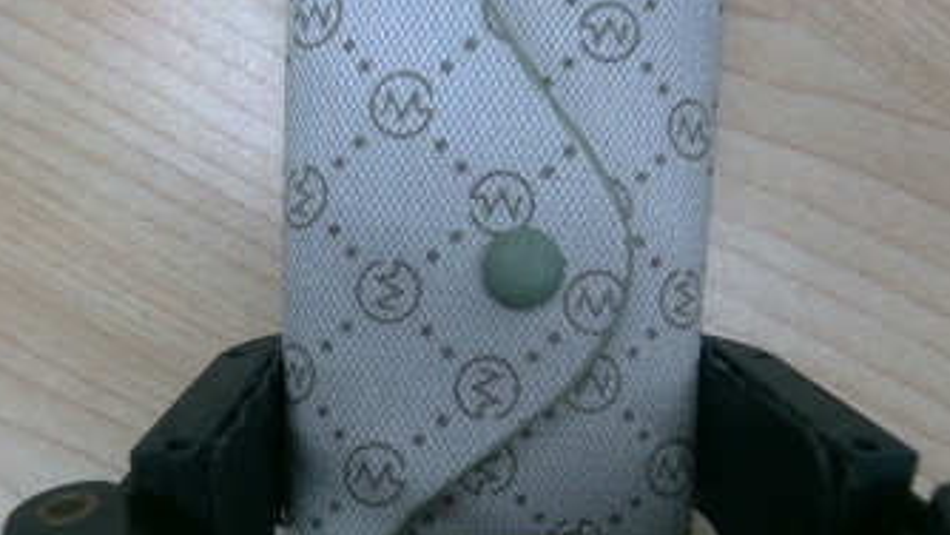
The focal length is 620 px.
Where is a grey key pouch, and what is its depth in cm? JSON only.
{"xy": [496, 266], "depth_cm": 7.0}
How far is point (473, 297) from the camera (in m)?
0.072
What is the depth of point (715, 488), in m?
0.083
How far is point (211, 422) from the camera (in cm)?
6.6
